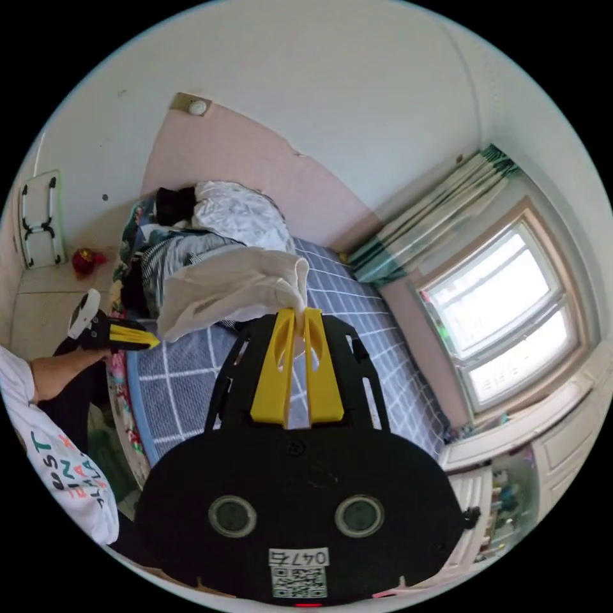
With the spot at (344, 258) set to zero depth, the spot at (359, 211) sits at -46cm.
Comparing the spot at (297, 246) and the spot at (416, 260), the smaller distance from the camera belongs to the spot at (297, 246).
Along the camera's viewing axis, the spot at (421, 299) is 175cm out.
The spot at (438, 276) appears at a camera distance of 165cm.
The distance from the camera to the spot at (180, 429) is 42cm.
